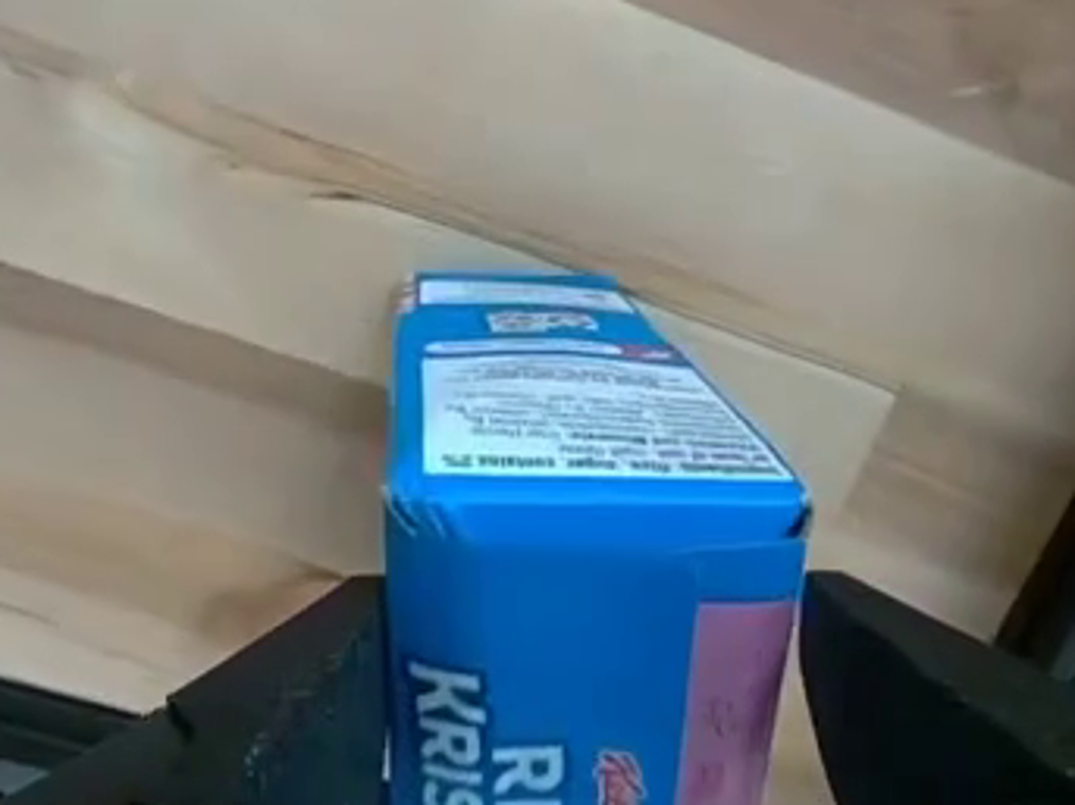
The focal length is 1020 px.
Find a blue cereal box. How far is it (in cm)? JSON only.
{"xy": [593, 490], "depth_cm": 9.3}
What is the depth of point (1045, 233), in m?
0.213
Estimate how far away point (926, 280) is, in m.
0.215
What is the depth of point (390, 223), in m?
0.206
